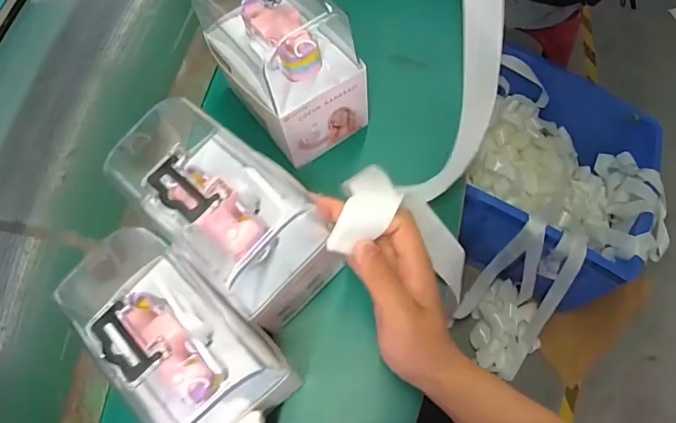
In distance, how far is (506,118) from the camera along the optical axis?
1.144 meters

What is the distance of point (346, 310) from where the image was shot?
1.479 feet

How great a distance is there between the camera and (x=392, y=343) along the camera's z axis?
13.22 inches

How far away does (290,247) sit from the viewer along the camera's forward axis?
380 millimetres

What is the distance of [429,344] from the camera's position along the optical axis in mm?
337

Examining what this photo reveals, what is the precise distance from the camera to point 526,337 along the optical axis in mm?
1097

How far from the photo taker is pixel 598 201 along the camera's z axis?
3.532 ft

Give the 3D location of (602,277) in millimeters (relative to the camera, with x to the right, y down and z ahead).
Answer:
(556, 107, 910)

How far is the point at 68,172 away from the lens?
1.788 ft

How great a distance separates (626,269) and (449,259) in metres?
0.661

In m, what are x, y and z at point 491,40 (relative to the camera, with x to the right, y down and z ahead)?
(0.138, -0.152, 0.399)

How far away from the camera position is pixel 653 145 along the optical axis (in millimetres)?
986

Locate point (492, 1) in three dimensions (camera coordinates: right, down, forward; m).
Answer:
(0.134, -0.178, 0.372)
